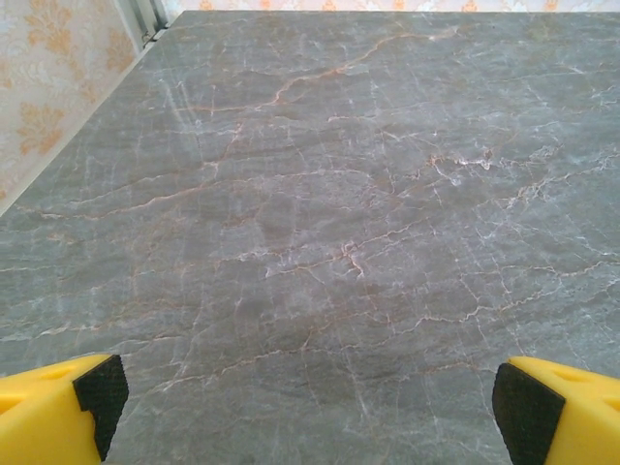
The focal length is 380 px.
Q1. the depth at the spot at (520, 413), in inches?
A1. 3.3 in

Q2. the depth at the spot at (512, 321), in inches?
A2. 6.9 in

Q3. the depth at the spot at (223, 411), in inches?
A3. 6.3 in

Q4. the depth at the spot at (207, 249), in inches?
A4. 8.4 in

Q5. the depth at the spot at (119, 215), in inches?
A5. 9.3 in

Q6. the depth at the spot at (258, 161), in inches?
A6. 10.1 in

